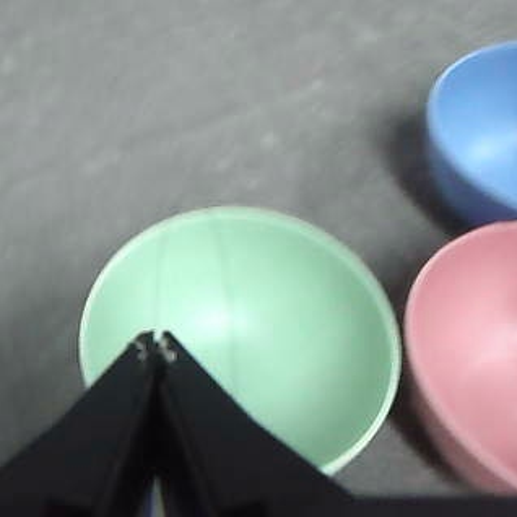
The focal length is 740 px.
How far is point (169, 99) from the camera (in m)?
0.570
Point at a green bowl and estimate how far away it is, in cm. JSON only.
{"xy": [270, 303], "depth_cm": 42.0}
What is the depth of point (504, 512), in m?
0.056
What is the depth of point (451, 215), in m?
0.487
